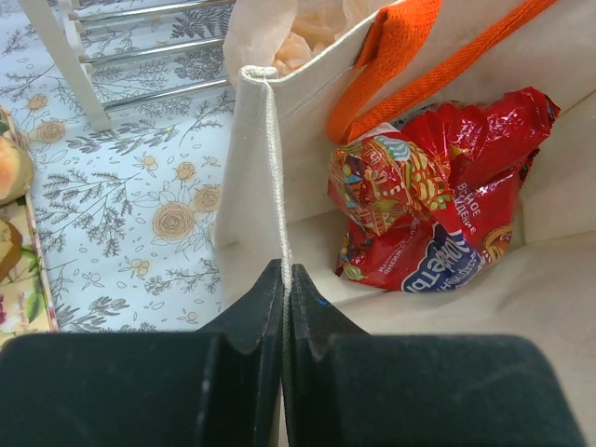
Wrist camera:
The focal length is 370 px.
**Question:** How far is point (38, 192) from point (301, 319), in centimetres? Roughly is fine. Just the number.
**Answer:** 36

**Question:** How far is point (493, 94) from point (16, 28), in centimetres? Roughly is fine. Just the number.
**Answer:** 49

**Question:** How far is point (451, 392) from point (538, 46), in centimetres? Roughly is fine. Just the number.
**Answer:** 30

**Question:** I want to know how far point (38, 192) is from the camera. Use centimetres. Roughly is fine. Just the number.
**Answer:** 35

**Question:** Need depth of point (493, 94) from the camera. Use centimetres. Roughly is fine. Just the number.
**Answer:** 28

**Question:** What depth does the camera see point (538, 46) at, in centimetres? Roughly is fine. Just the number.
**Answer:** 25

